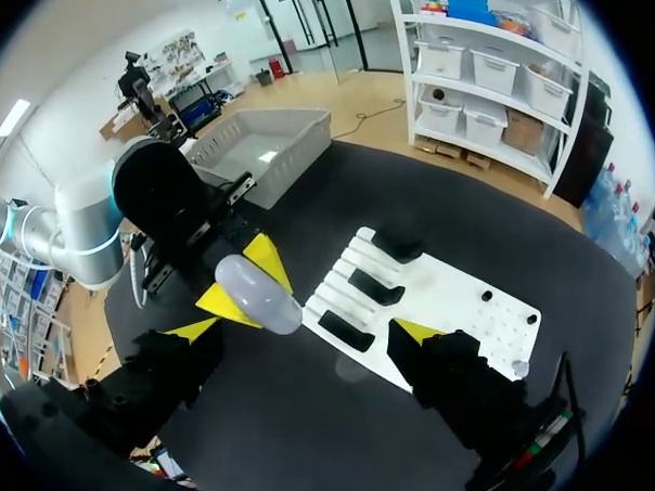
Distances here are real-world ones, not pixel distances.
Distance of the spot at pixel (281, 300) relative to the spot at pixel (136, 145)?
15.9cm
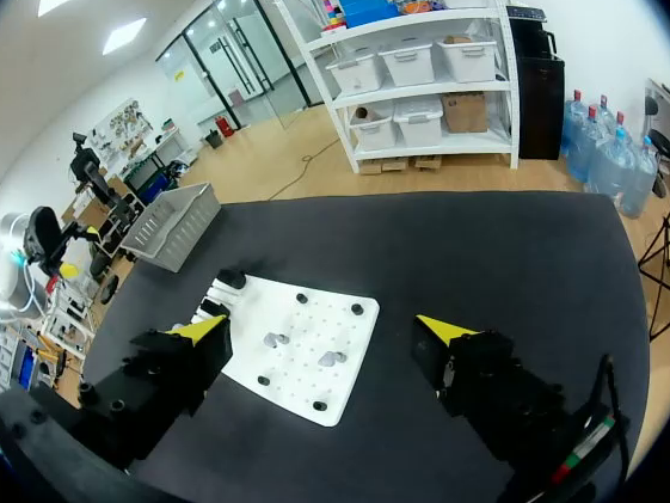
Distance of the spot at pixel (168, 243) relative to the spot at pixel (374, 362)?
48.2cm
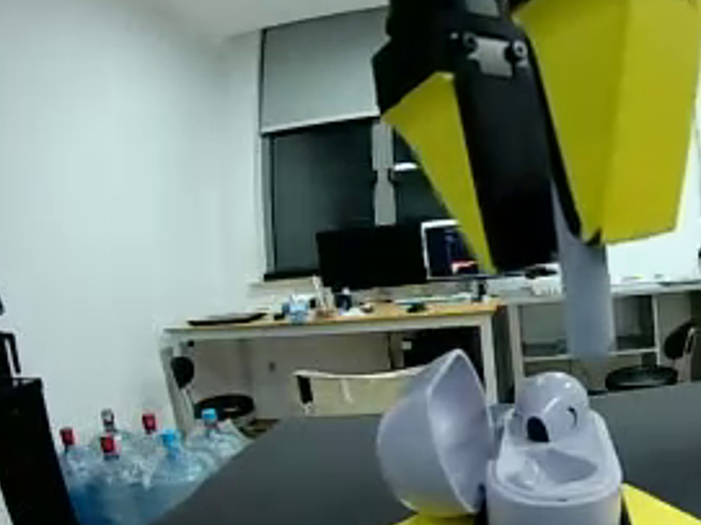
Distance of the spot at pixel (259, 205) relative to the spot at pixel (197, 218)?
42.9cm
